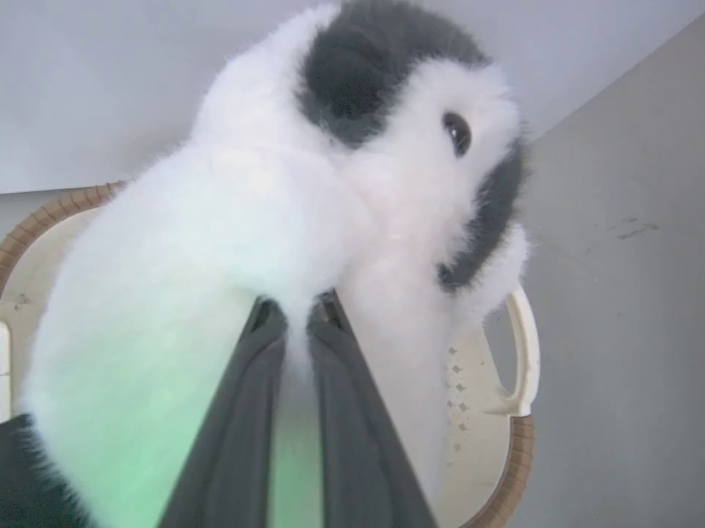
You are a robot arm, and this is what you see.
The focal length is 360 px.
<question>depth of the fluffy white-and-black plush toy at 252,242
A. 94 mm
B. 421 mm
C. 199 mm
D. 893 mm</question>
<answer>A.</answer>
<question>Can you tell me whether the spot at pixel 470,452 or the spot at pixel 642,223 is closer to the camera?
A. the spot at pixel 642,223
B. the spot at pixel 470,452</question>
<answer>B.</answer>
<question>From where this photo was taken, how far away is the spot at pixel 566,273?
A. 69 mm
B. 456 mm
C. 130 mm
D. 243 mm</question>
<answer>B.</answer>
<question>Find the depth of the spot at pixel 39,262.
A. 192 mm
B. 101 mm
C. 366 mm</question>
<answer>A.</answer>
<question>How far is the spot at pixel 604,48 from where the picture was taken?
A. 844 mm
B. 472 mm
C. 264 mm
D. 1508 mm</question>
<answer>C.</answer>
